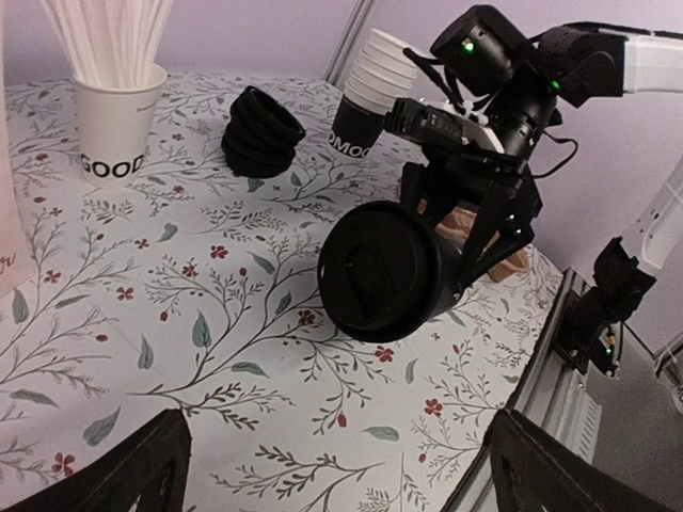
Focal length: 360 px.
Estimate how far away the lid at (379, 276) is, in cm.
22.3
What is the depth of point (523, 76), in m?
0.270
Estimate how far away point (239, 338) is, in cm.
25.6
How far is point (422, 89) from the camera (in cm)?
74.1
